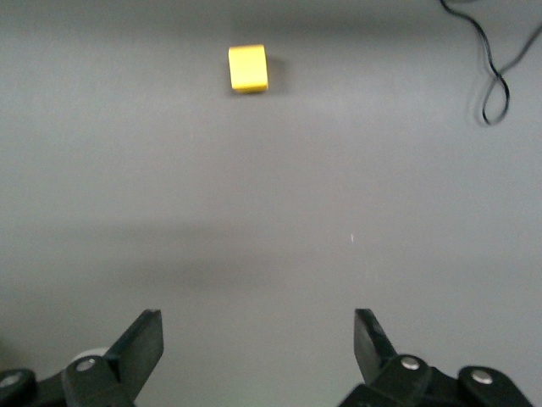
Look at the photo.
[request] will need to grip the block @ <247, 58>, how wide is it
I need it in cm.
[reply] 5.0 cm.
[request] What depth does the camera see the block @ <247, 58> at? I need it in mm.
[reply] 452 mm.
